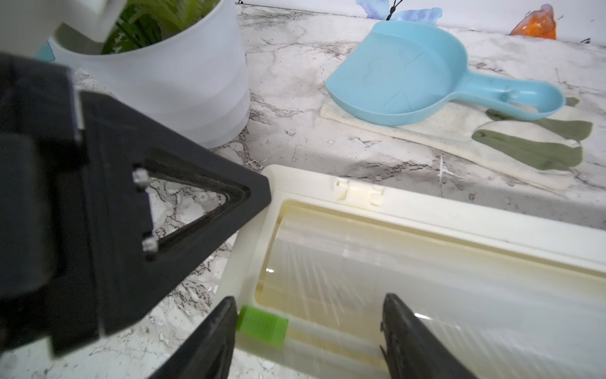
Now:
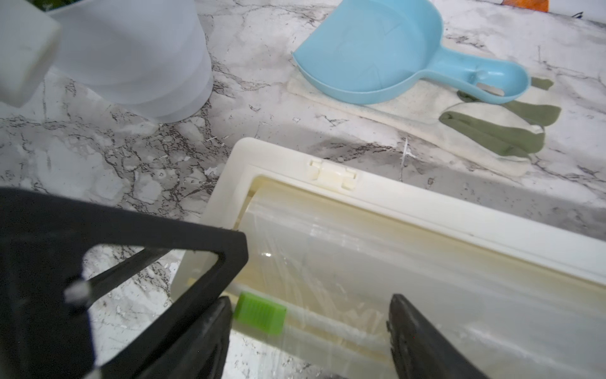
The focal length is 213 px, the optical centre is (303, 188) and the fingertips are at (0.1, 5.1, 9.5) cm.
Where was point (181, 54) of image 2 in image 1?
[229, 85]
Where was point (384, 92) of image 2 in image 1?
[415, 114]
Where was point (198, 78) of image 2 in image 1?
[240, 108]
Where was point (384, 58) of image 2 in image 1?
[411, 84]
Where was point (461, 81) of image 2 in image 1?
[494, 100]
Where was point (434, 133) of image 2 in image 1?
[470, 150]
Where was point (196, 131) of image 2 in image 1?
[235, 156]
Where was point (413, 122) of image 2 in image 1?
[447, 140]
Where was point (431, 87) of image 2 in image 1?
[460, 108]
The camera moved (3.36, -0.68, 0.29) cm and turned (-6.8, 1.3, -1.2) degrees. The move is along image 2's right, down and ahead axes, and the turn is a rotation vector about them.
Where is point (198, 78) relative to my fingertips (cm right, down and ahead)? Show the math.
In image 1: (240, 108)
Lens distortion: small
Without the rotation = (240, 108) rotated by (6.8, -1.3, 1.2) degrees = (233, 75)
Disparity in x = 233 - 198 = 35 px
Pixels from centre = 233 - 303 = -70 px
Depth = (focal length * move right - pixels from centre * move ahead) / disparity = (213 * 3.36 - (-70) * 0.29) / 35 = (715.68 - (-20.3)) / 35 = 735.98 / 35 = 21.0 cm
Right of the camera ~ -10.4 cm
Down from the camera ~ -10.1 cm
Offset = (right, down, depth) - fingertips = (-10.4, -10.1, 21.0) - (0.1, 5.1, 9.5) = (-10.5, -15.2, 11.5) cm
Between the fingers? no
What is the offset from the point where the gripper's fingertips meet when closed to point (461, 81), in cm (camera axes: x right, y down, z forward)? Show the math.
In image 1: (494, 100)
Lens distortion: small
Without the rotation = (494, 100) rotated by (6.8, -1.3, 1.2) degrees = (498, 75)
Disparity in x = 498 - 461 = 37 px
Pixels from centre = 498 - 303 = 195 px
Depth = (focal length * move right - pixels from centre * move ahead) / disparity = (213 * 3.36 - 195 * 0.29) / 37 = (715.68 - 56.55) / 37 = 659.13 / 37 = 17.8 cm
Right of the camera ~ 13.2 cm
Down from the camera ~ -8.4 cm
Offset = (right, down, depth) - fingertips = (13.2, -8.4, 17.8) - (0.1, 5.1, 9.5) = (13.1, -13.5, 8.3) cm
Between the fingers? no
